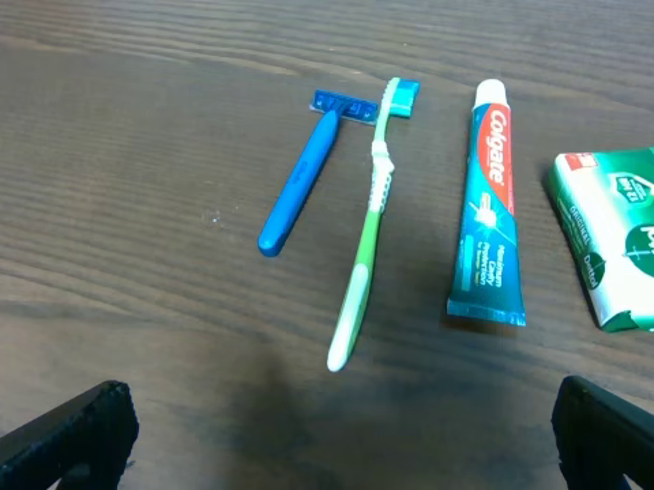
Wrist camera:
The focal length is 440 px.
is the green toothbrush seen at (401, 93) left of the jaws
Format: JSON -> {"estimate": false}
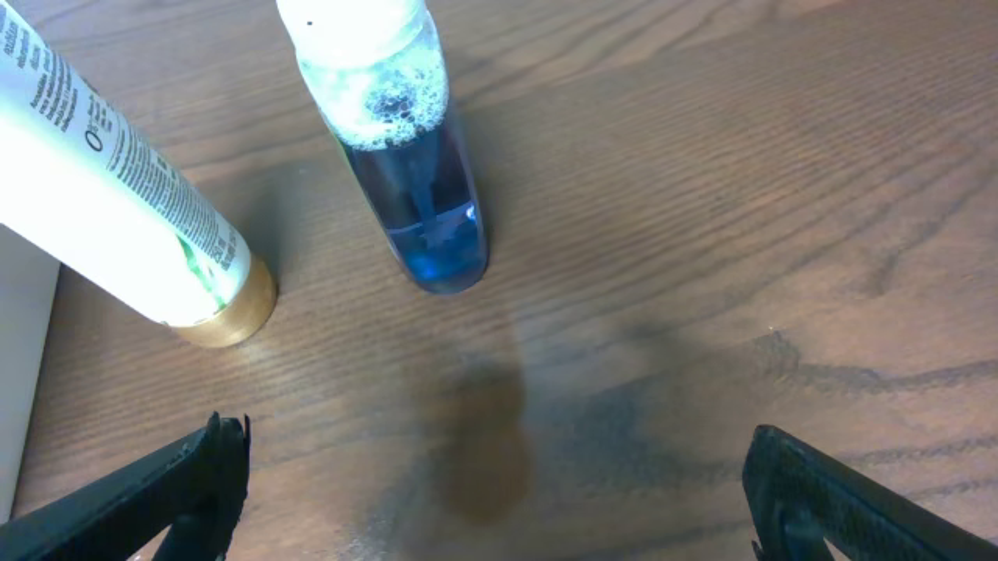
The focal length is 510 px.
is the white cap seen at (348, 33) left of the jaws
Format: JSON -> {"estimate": true}
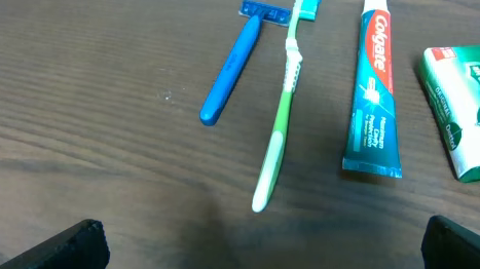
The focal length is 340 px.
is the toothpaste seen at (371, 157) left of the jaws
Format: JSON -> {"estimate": false}
